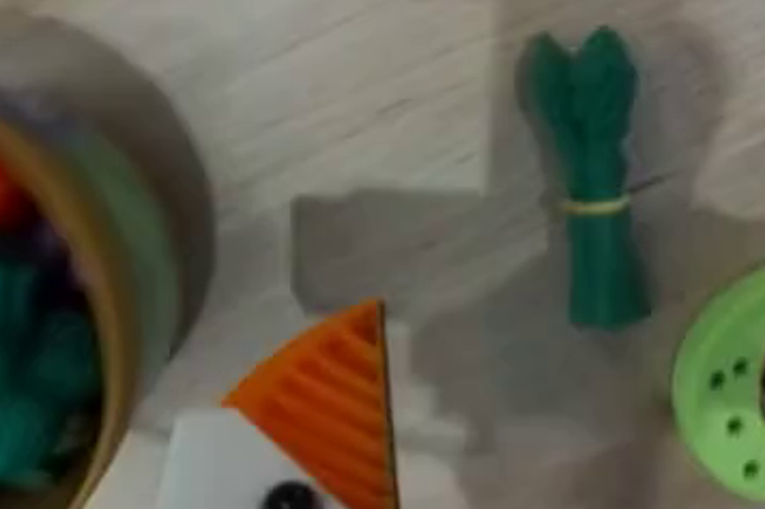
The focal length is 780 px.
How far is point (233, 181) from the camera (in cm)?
27.5
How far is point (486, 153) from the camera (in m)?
0.271
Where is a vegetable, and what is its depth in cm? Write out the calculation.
Position in the image: (592, 172)
Endpoints: (578, 47), (593, 326)
Apparent size = √((593 − 578)² + (326 − 47)²) = 279 px
Real size ≈ 9.1 cm
Depth = focal length × real size ÷ apparent size = 780 × 9.1 ÷ 279 = 25.4 cm
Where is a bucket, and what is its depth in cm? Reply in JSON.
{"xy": [132, 228], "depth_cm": 21.2}
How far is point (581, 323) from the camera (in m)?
0.272
